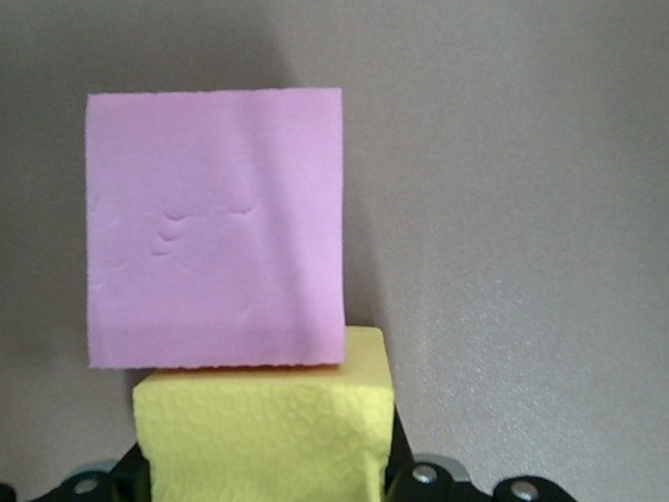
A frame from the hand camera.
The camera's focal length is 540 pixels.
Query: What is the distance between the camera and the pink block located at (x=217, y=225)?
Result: The camera is 4.9 inches from the pink block located at (x=217, y=225).
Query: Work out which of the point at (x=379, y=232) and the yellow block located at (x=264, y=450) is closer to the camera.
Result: The yellow block located at (x=264, y=450) sits closer.
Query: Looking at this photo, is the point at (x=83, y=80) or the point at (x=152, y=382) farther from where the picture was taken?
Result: The point at (x=83, y=80) sits farther back.
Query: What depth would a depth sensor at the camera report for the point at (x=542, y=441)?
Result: Depth: 7.4 inches.
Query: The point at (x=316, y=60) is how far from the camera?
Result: Maybe 7.2 inches.
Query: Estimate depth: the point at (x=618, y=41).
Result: Estimated at 7.3 inches.
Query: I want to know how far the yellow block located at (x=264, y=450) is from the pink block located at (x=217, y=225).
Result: approx 2.1 inches
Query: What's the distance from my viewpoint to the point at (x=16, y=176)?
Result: Maybe 7.1 inches.
